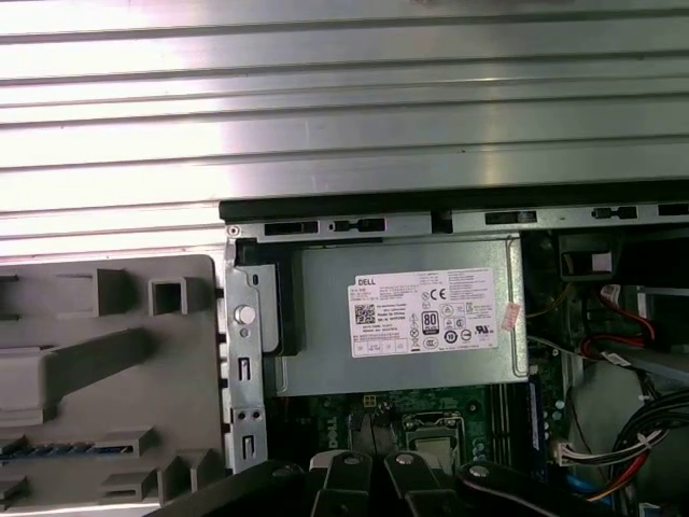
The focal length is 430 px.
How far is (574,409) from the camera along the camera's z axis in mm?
364

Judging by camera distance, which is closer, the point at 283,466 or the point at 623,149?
the point at 283,466

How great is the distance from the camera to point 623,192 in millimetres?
217

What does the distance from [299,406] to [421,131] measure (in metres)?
0.26

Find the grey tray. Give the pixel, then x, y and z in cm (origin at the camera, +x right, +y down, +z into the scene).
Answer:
[184,365], at (-13.9, 8.9, 36.9)

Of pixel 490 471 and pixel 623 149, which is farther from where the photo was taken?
pixel 623 149

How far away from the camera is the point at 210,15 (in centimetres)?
38.4

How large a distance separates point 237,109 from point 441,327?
27.7 centimetres

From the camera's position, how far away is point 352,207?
0.697ft

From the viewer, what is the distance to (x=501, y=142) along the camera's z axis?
0.39 m

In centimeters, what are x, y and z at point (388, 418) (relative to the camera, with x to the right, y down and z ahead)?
(3.7, 13.1, 35.9)

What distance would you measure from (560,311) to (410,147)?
0.20 m

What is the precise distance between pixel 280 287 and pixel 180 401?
0.725ft

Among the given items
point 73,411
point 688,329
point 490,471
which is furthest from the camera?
point 73,411

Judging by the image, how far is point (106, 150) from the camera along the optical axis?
1.242 feet

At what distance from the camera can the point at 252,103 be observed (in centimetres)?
38.3

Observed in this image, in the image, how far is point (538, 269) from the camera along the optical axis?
378 millimetres

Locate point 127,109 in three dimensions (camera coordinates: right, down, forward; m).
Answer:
(-0.196, -0.139, 0.380)
